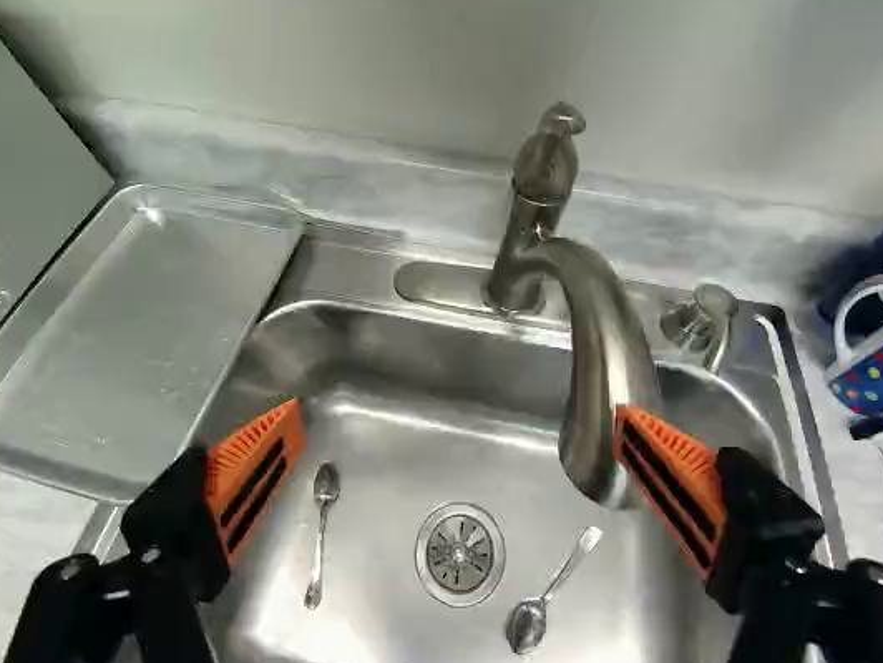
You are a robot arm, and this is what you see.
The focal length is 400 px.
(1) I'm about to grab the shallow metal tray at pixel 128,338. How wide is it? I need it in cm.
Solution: about 32.7 cm
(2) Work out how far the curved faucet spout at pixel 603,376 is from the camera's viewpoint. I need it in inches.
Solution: about 7.4 in
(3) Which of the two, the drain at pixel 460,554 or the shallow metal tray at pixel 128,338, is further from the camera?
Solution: the drain
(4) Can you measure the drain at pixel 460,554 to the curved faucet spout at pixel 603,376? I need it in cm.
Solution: about 43.3 cm
